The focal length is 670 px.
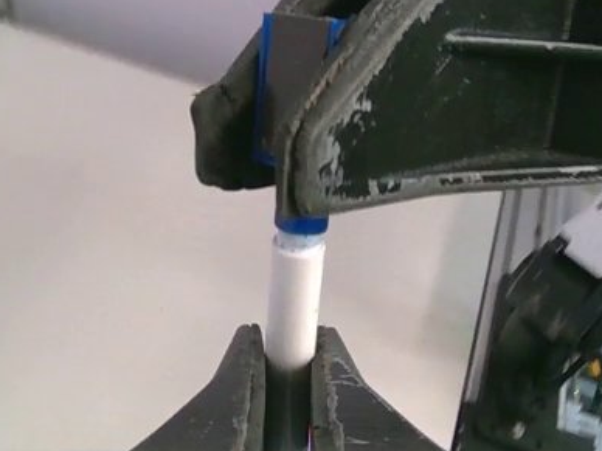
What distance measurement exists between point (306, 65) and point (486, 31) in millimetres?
33

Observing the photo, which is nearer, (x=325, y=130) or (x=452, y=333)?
(x=325, y=130)

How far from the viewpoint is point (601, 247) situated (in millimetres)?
506

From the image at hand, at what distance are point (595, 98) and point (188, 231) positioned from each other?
0.581m

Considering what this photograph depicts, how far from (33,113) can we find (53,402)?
385 mm

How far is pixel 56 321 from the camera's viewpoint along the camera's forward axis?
1.926 ft

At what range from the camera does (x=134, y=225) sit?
2.238 feet

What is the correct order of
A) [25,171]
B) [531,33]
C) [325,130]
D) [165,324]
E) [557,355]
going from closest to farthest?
[325,130]
[531,33]
[557,355]
[165,324]
[25,171]

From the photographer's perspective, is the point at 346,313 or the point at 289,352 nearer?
the point at 289,352

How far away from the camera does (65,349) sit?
570mm

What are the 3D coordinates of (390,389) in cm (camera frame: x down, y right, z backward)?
(14.8, 8.0, -59.1)

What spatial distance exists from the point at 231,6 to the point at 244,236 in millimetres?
323

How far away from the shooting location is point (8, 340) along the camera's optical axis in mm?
568

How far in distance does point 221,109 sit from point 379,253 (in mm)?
608

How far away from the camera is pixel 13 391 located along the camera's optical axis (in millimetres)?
535

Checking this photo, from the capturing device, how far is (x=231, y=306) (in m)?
0.629

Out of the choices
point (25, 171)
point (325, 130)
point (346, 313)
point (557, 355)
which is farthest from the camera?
point (25, 171)

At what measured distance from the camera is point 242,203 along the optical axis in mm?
727

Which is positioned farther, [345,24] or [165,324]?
[165,324]

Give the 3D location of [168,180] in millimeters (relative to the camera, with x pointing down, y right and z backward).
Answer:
(-49, -146, -736)

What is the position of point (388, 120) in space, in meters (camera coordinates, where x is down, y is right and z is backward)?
(-0.016, 0.014, -0.105)

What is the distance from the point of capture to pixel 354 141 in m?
0.102

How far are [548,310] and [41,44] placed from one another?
71.2 centimetres
